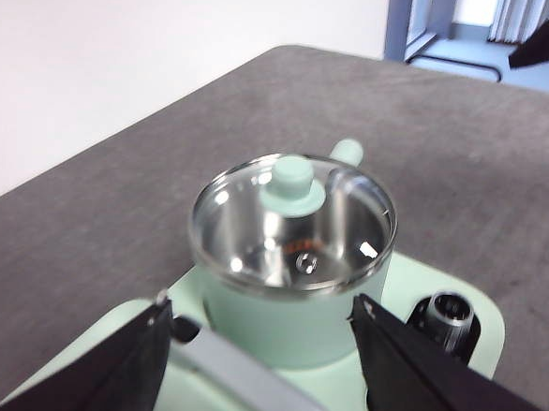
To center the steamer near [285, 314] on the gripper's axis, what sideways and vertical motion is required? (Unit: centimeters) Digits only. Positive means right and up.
[1.3, -9.5]
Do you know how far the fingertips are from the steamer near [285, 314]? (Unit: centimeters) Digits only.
16.5
